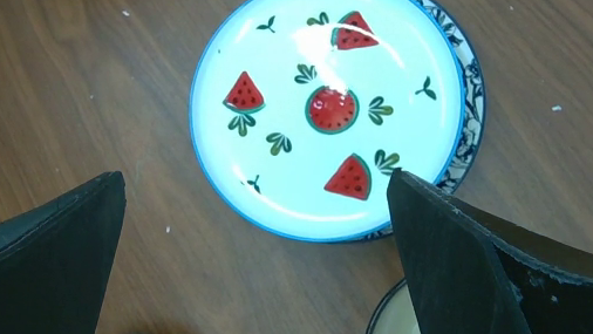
The watermelon-patterned plate located at (328, 86) lies to the gripper's right.
The remaining forward travel before the fingers are even with the watermelon-patterned plate located at (328, 86) is 0.171 meters.
